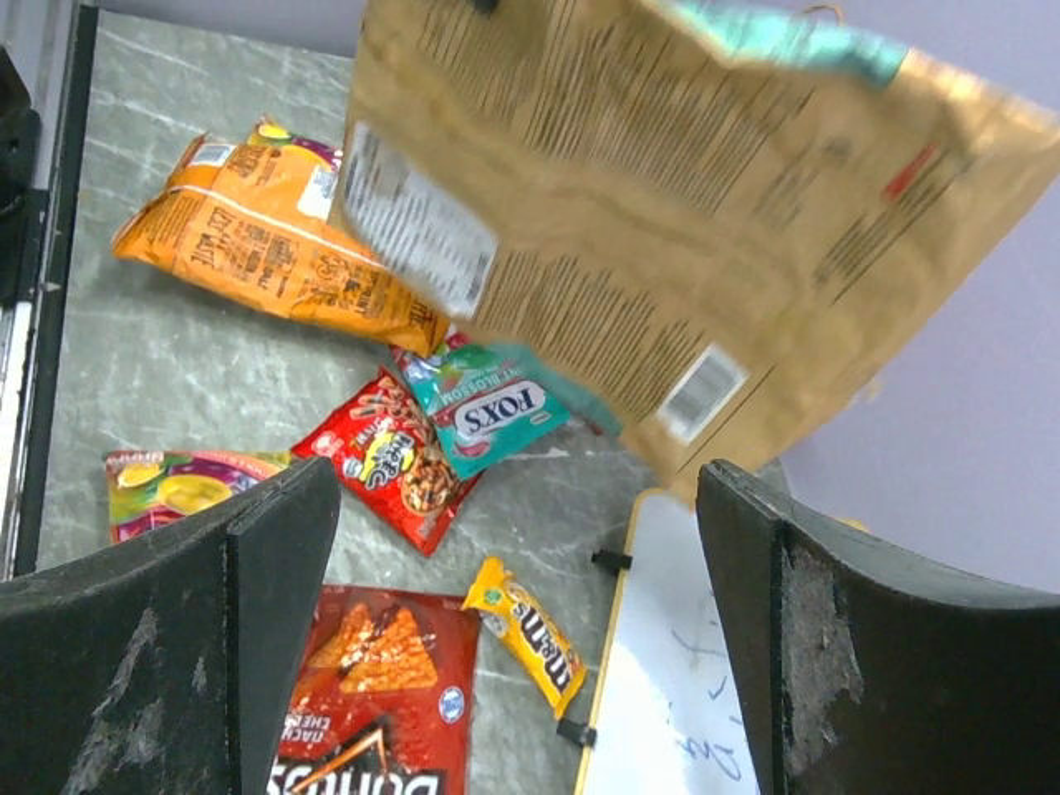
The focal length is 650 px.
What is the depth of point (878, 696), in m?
0.07
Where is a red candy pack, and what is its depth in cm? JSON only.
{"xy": [381, 443], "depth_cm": 54.9}
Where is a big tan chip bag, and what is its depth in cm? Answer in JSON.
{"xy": [704, 211], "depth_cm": 24.1}
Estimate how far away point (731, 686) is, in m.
0.52
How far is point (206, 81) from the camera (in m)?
0.67
